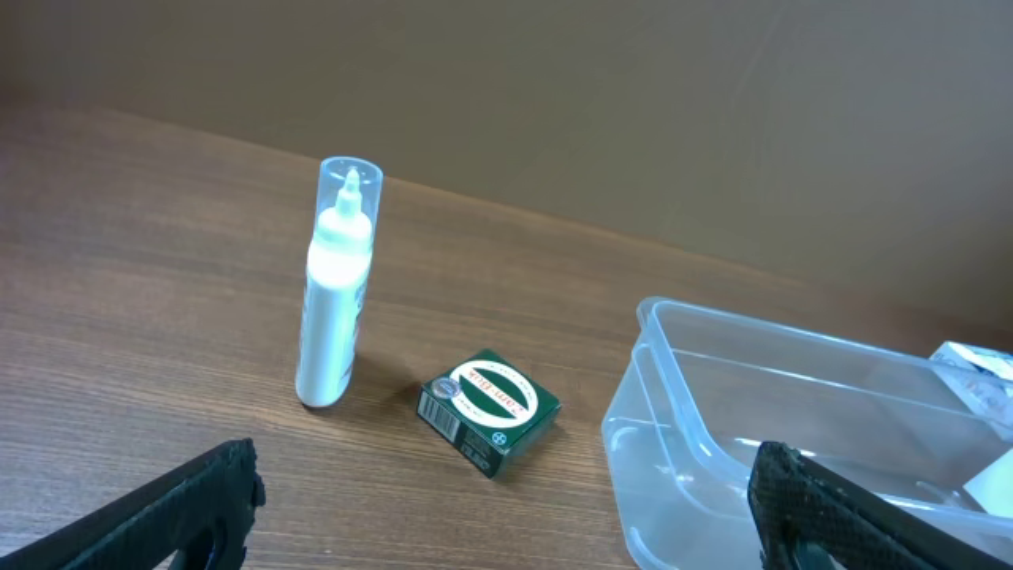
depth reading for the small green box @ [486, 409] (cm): 29.7
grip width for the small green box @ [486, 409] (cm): 6.5
